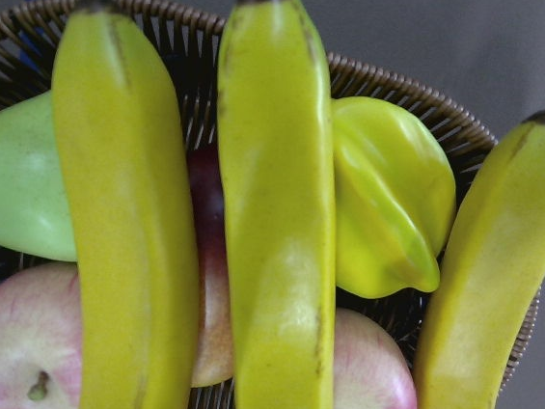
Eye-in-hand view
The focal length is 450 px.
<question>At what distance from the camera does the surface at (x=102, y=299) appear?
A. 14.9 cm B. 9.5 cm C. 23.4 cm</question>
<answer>A</answer>
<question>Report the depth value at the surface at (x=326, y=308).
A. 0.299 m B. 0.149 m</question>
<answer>B</answer>
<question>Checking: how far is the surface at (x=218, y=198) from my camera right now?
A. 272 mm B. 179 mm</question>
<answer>B</answer>
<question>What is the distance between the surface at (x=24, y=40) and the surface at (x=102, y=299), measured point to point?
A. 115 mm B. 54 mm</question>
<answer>A</answer>
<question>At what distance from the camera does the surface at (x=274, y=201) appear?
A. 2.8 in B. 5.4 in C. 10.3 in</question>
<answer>B</answer>
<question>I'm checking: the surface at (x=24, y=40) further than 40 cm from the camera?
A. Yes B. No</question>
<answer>B</answer>
